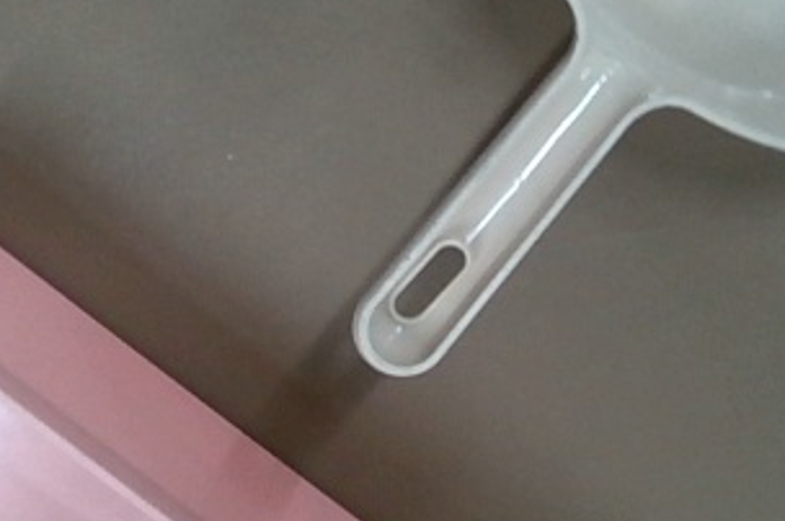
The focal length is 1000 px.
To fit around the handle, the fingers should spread 0.029 m.
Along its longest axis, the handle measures 0.126 m.
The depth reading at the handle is 0.325 m.
